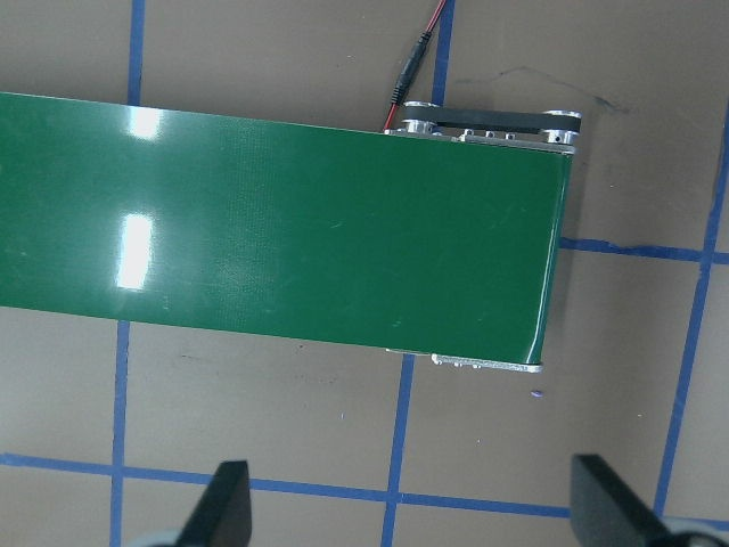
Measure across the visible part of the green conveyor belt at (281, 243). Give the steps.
Real span ≈ 14.7 cm
Endpoints: (275, 335), (289, 124)
Apparent span = sqrt((289 - 275)^2 + (335 - 124)^2) = 211 px
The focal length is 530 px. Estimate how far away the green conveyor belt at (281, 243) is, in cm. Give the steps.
Depth = focal length * real span / apparent span = 530 * 14.7 / 211 = 36.9 cm
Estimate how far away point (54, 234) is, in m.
0.371
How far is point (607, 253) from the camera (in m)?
0.439
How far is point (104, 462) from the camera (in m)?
0.467
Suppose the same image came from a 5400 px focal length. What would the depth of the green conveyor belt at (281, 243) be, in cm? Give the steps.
Depth = focal length * real span / apparent span = 5400 * 14.7 / 211 = 376.2 cm
